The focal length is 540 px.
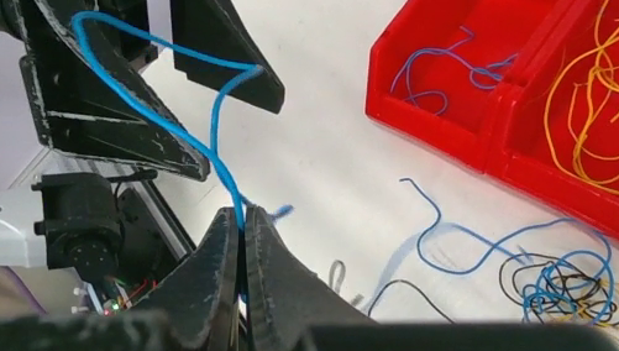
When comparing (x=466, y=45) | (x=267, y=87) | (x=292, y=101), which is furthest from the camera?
(x=292, y=101)

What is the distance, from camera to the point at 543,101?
40.8cm

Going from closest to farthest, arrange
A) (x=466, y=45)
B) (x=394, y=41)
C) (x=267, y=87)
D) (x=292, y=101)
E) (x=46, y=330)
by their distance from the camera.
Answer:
(x=46, y=330) → (x=267, y=87) → (x=394, y=41) → (x=466, y=45) → (x=292, y=101)

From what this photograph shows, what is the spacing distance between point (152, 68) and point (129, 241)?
0.279 meters

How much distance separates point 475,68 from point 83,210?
37.9cm

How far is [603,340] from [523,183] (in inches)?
15.38

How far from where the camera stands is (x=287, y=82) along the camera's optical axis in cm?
59.5

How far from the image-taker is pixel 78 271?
1.616ft

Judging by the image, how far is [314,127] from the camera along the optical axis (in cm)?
55.0

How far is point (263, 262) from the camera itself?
0.100 meters

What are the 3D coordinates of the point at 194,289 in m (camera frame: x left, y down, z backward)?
(0.019, 0.019, -0.086)

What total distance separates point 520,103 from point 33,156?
69.6 cm

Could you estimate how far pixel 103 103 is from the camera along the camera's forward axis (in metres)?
0.241

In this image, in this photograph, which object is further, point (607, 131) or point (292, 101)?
point (292, 101)

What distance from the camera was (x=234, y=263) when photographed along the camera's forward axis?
0.101m

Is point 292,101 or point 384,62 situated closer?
point 384,62

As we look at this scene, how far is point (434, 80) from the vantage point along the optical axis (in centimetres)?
50.8

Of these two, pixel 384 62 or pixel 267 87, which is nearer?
pixel 267 87

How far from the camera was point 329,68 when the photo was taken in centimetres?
57.3

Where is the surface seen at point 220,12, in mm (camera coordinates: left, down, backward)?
(49, -89, -281)

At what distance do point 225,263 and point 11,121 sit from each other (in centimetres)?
76.0

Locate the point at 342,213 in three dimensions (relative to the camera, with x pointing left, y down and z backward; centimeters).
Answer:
(-2.8, 3.4, -49.8)

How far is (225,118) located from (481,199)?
0.998 ft
